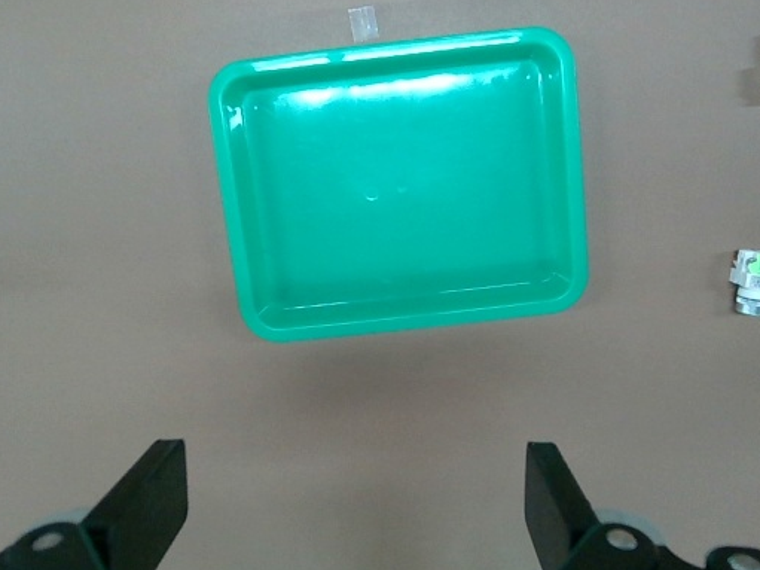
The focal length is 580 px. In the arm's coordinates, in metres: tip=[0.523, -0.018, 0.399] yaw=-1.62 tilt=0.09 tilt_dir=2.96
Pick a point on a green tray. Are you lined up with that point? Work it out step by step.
Green tray: pixel (397, 52)
Spot straight below the gripper: (389, 224)
Offset right in the image ≈ 0.012 m
Offset up in the image ≈ 0.161 m
Image right, in the arm's axes = (cos(yaw), sin(yaw)) = (cos(-1.62), sin(-1.62)) = (-0.049, -0.999)
Image up, in the arm's axes = (-sin(yaw), cos(yaw)) = (0.999, -0.049)
Move = offset right × image right + offset up × image up = 0.012 × (-0.049, -0.999) + 0.161 × (0.999, -0.049) = (0.160, -0.020) m
Goal = tip + move = (0.523, -0.018) + (0.160, -0.020) = (0.683, -0.038) m
Length of the move = √(0.160² + (-0.020)²) = 0.161 m
Lined up (within 0.02 m)? 0.161 ≥ 0.02, so no
